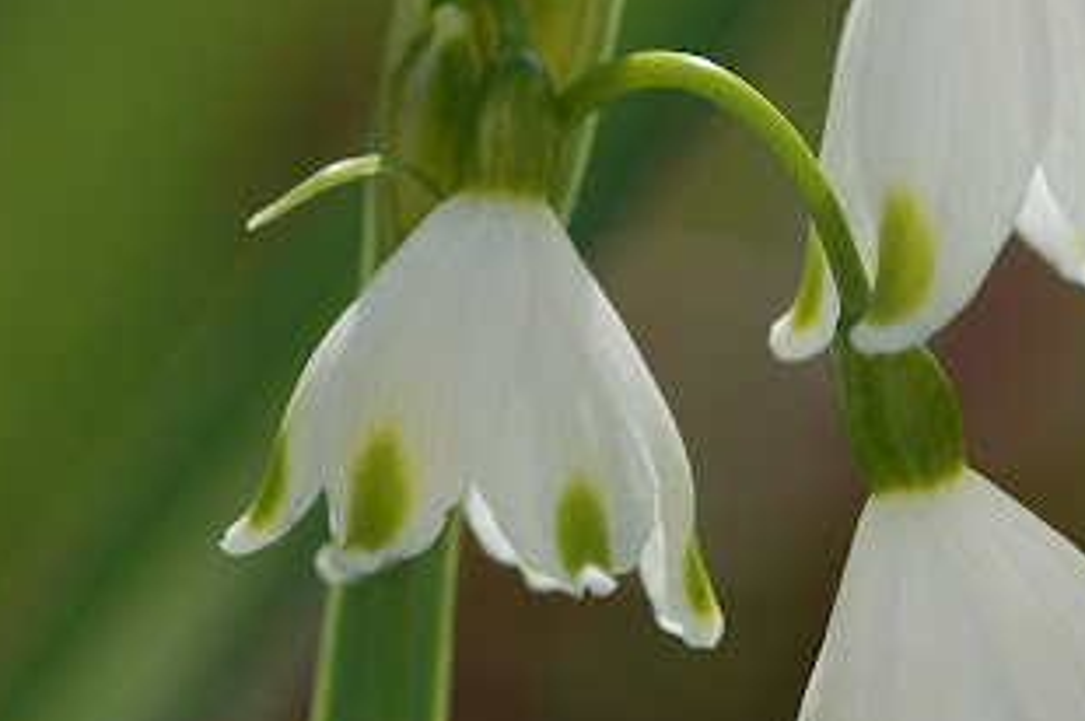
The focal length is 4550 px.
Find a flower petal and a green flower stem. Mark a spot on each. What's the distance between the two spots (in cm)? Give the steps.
Flower petal: at (946, 61), depth ≈ 13.6 cm
Green flower stem: at (757, 124), depth ≈ 14.1 cm
Offset across the image ≈ 0.6 cm
Depth offset = 14.1 - 13.6 = 0.5 cm
Total distance = √(offset across the image² + depth offset²) = √(0.6² + 0.5²) = 0.8 cm
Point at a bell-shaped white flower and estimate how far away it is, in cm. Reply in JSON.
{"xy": [1051, 78], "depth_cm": 13.6}
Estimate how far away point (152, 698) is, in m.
0.185
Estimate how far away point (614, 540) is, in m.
0.139
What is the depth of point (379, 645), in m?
0.151
